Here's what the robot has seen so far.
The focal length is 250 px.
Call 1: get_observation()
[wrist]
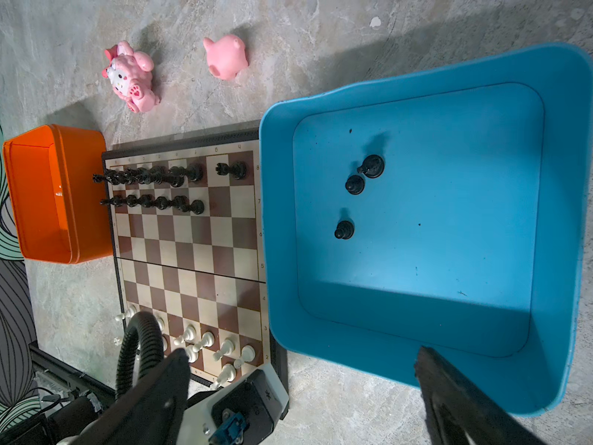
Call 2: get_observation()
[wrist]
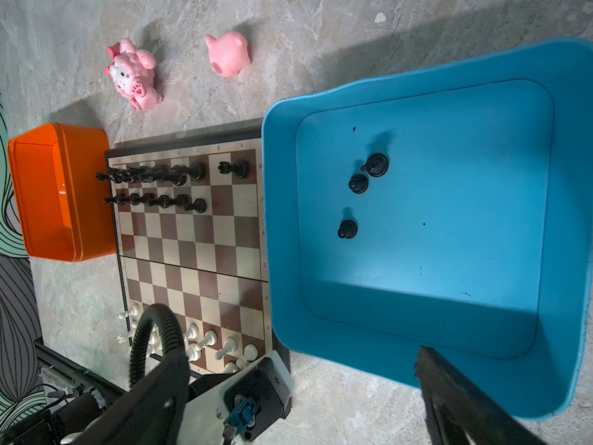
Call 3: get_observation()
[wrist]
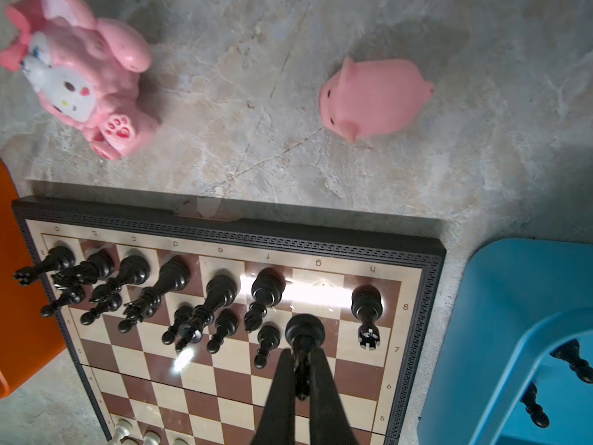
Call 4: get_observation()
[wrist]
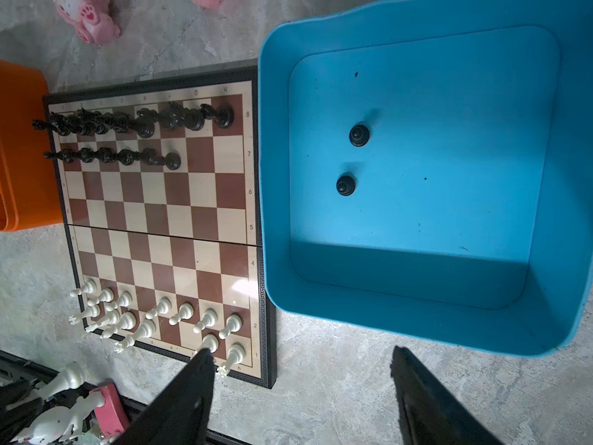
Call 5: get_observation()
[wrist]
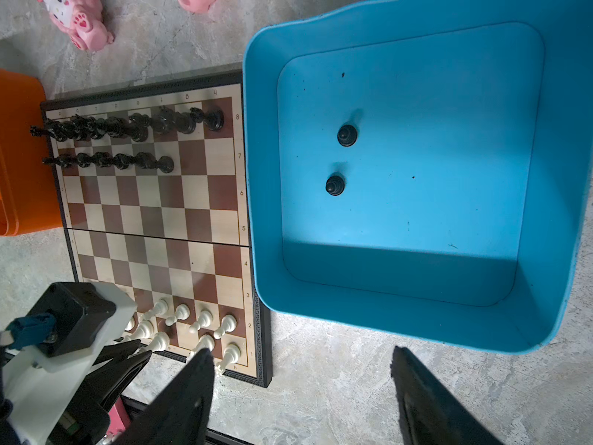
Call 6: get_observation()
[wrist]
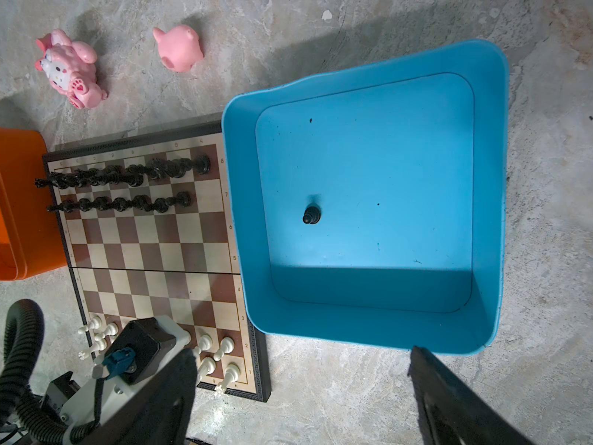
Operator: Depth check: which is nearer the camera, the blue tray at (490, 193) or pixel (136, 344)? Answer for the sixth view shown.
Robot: blue tray at (490, 193)
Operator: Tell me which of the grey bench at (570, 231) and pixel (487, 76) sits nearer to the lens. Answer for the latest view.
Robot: pixel (487, 76)
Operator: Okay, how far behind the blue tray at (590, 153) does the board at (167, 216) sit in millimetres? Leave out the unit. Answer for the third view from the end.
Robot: 141
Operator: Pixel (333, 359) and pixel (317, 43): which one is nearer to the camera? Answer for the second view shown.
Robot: pixel (333, 359)
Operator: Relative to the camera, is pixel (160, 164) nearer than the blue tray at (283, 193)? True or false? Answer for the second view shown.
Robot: false
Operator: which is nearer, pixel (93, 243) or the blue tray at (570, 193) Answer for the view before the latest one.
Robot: blue tray at (570, 193)
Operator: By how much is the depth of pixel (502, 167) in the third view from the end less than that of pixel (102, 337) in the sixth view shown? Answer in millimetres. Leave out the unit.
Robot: 160
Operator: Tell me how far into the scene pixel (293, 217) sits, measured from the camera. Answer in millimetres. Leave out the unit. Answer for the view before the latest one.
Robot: 231
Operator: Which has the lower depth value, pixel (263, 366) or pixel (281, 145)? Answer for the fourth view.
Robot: pixel (281, 145)
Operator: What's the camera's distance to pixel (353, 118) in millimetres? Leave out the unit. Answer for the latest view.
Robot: 212
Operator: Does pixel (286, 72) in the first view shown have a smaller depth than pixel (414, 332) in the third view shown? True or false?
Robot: false
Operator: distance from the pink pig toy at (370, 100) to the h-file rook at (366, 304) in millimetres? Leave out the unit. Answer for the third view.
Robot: 99
